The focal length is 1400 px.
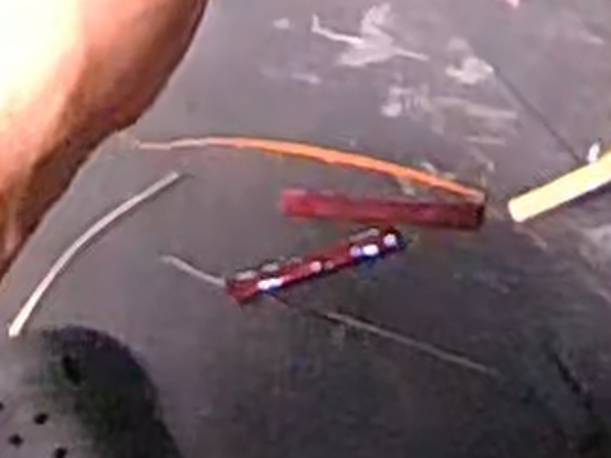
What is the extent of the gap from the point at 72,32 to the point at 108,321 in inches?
18.57

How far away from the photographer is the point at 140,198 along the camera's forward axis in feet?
2.370

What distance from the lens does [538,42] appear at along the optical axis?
699 mm

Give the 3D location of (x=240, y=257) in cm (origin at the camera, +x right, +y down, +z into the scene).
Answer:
(-3.4, 1.5, 73.1)

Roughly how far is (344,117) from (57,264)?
16.3cm

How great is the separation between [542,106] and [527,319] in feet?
0.363

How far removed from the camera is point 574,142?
2.284ft

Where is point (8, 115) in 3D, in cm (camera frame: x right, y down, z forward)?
(-5.6, -2.2, 27.1)

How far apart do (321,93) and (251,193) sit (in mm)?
63

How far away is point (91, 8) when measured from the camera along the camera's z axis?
26.3 cm

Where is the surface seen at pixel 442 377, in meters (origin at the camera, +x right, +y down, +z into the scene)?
(0.071, 0.078, 0.729)

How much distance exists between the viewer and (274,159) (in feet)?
2.378

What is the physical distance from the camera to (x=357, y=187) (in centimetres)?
72.4

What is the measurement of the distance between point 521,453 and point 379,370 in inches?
3.34

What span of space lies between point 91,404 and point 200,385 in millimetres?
56

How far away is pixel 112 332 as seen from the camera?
0.725 meters

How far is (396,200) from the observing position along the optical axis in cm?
72.2

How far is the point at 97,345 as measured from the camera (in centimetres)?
72.3
